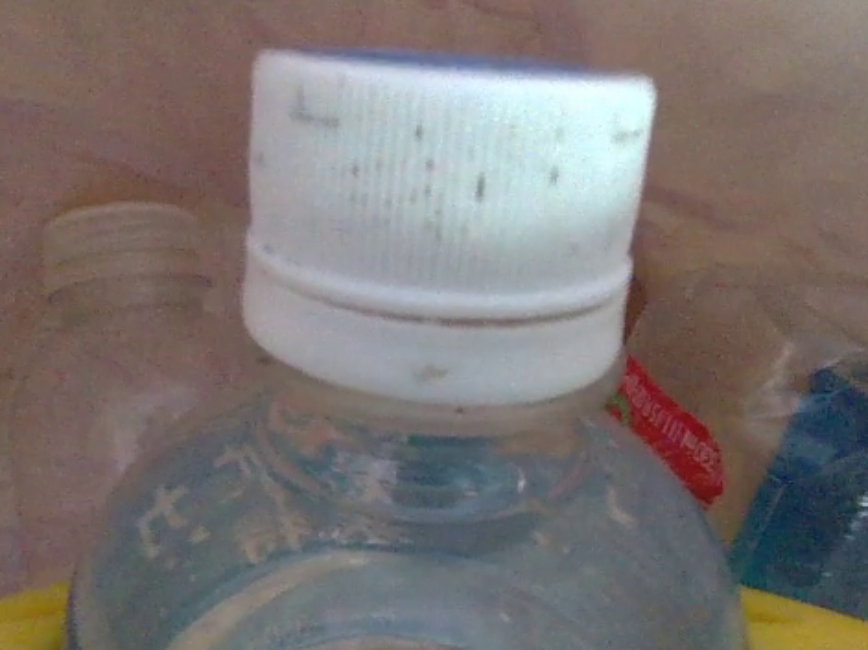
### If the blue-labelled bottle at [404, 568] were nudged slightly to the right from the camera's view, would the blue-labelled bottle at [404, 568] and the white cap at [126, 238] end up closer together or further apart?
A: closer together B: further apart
B

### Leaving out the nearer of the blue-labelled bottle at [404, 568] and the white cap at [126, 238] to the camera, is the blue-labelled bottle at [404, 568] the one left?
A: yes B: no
B

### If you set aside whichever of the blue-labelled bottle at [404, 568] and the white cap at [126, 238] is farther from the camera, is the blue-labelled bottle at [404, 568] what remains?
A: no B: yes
B

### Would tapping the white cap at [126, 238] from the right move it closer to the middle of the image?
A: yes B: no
B

